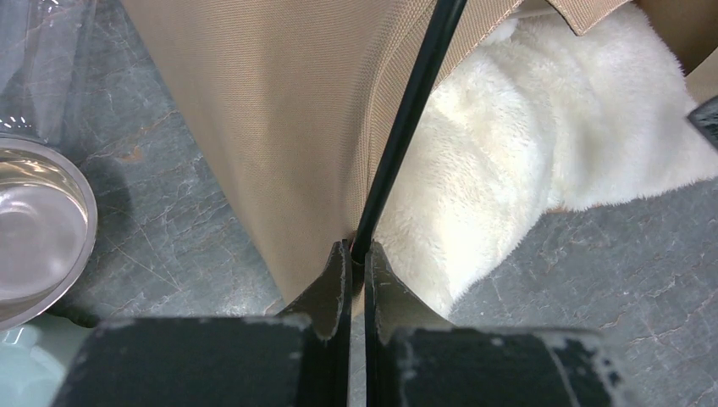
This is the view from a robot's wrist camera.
Input: Estimate the distance from the camera to the point at (570, 98). Give it in mm.
Output: 220 mm
Input: Give the depth of the black pole at (407, 128) relative to the camera. Give it in mm.
Output: 110 mm
Input: Please tell me the depth of the point at (691, 355) as seen from the camera. Give it in mm.
Output: 373 mm
